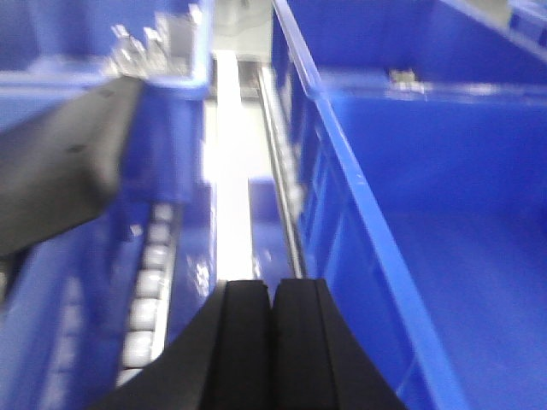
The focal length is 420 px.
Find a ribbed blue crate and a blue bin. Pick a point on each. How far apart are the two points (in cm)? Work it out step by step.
Ribbed blue crate: at (57, 43), depth ≈ 85.8 cm
Blue bin: at (331, 44), depth ≈ 94.3 cm
Difference across the image ≈ 56.5 cm
Depth difference = 94.3 - 85.8 = 8.5 cm
Straight-line distance = sqrt(difference across the image^2 + depth difference^2) = sqrt(56.5^2 + 8.5^2) = 57.1 cm
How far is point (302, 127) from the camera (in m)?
0.566
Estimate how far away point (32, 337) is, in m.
0.230
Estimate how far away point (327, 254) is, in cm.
41.8
